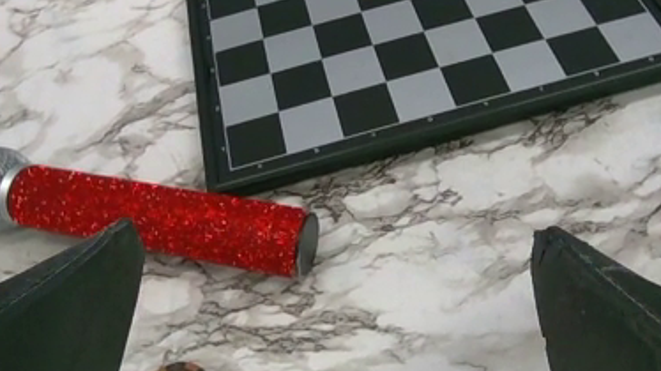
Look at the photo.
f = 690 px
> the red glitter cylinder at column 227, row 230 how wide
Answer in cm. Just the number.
3.6
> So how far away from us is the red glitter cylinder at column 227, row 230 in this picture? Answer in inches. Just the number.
14.8
